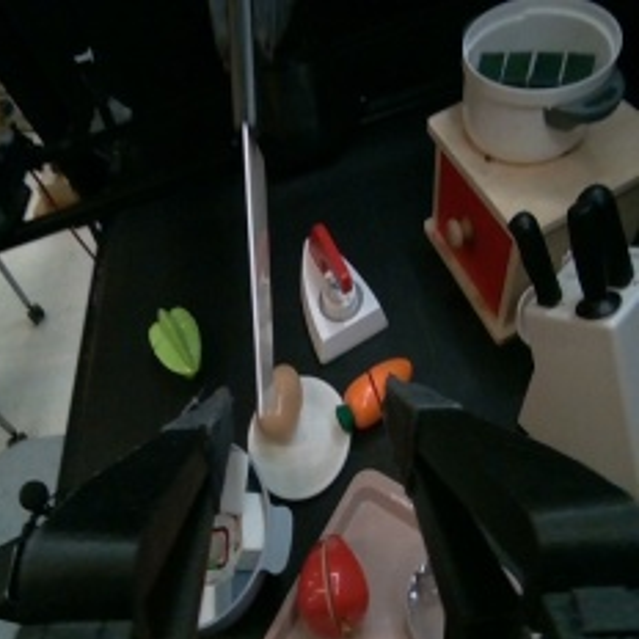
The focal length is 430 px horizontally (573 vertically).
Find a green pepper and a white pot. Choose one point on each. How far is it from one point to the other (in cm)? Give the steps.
Green pepper: at (177, 342), depth ≈ 47.1 cm
White pot: at (541, 70), depth ≈ 36.5 cm
Difference in the image plane ≈ 37.7 cm
Depth difference = 47.1 − 36.5 = 10.6 cm
Straight-line distance = √(difference in the image plane² + depth difference²) = √(37.7² + 10.6²) = 39.2 cm
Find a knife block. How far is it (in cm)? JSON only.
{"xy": [590, 331], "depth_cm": 27.4}
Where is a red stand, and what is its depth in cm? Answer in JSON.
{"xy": [483, 210], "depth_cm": 38.8}
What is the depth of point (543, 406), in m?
0.341
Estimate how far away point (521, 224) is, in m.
0.289
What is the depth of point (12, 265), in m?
1.775
